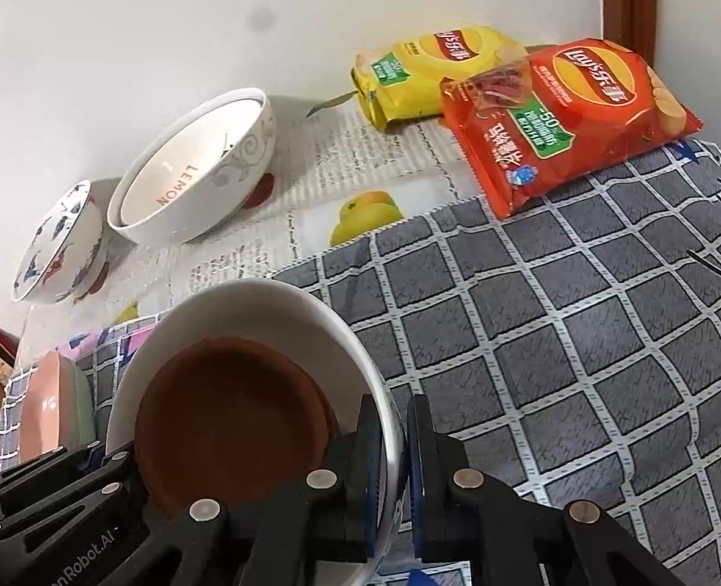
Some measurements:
1. Work out how far pixel <483, 355> is from the camera's viewpoint.
[1] 274 mm [2] 396 mm [3] 189 mm
3
2. Give me the depth of pixel <558, 434>.
[1] 70 mm [2] 320 mm [3] 33 mm [4] 150 mm
4
3. Work out whether pixel <663, 157> or pixel <99, 193> is the more distant one.
[1] pixel <99, 193> [2] pixel <663, 157>
1
4. From the camera, how far is pixel <371, 195>?
[1] 272 mm [2] 137 mm [3] 539 mm
1
5. Is pixel <186, 263> out past 580 mm from the camera?
[1] Yes [2] No
2
6. Can you measure pixel <99, 193> to pixel <483, 355>?
[1] 755 mm [2] 1075 mm [3] 530 mm [4] 373 mm
3
